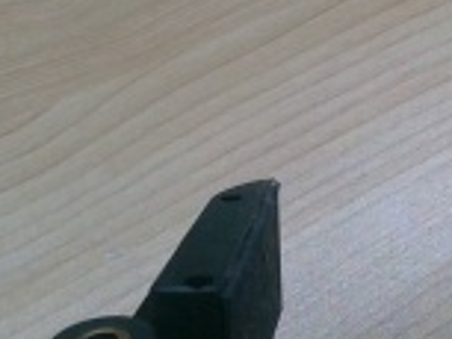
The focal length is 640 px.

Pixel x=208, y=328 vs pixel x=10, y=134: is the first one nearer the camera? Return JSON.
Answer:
{"estimate": true}
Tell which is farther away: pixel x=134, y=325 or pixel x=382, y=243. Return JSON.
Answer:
{"estimate": "pixel x=382, y=243"}
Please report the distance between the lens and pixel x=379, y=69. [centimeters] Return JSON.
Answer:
{"estimate_cm": 19.0}
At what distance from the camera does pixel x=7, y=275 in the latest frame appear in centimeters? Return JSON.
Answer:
{"estimate_cm": 16.5}
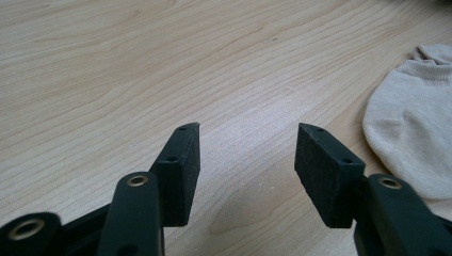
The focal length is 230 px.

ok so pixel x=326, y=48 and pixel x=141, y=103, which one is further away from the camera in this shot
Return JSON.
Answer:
{"estimate": "pixel x=326, y=48"}
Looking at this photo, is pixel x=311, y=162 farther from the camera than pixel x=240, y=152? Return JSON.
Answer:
{"estimate": false}
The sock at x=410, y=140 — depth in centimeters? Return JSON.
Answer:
{"estimate_cm": 15.3}
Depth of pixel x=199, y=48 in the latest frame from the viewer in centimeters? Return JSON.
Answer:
{"estimate_cm": 21.0}
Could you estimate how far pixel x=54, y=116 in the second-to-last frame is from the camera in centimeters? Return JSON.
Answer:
{"estimate_cm": 19.4}
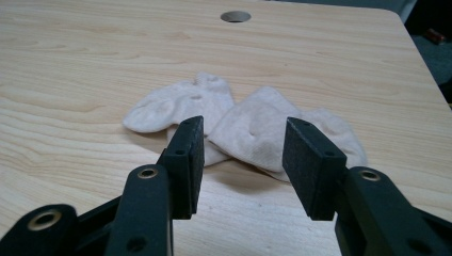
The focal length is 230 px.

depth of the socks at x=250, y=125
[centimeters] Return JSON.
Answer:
{"estimate_cm": 17.2}
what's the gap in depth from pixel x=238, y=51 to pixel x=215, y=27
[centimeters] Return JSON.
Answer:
{"estimate_cm": 5.3}
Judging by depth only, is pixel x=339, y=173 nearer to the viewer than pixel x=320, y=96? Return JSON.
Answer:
{"estimate": true}
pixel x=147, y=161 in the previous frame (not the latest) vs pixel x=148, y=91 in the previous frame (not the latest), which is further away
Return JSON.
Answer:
{"estimate": "pixel x=148, y=91 in the previous frame (not the latest)"}
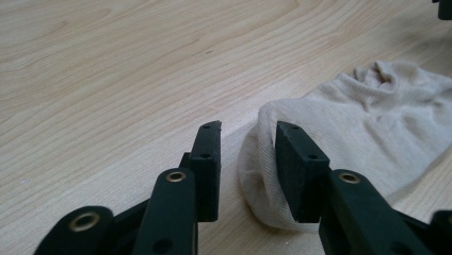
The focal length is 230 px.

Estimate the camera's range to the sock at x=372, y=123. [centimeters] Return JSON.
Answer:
{"estimate_cm": 16.5}
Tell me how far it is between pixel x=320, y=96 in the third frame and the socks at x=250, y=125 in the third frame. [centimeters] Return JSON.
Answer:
{"estimate_cm": 10.2}
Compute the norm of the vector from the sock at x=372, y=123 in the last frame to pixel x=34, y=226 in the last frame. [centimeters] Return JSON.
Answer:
{"estimate_cm": 22.1}
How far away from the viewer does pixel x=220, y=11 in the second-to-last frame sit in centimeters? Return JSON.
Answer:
{"estimate_cm": 39.1}
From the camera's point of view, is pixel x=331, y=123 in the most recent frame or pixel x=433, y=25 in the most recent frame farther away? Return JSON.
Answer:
{"estimate": "pixel x=433, y=25 in the most recent frame"}
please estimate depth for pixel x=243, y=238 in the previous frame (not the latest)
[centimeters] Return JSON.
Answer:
{"estimate_cm": 14.2}
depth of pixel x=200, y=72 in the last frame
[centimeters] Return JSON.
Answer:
{"estimate_cm": 19.3}
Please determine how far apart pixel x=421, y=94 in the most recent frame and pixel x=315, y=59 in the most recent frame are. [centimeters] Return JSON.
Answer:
{"estimate_cm": 8.5}
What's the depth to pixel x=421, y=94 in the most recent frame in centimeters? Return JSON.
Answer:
{"estimate_cm": 17.9}
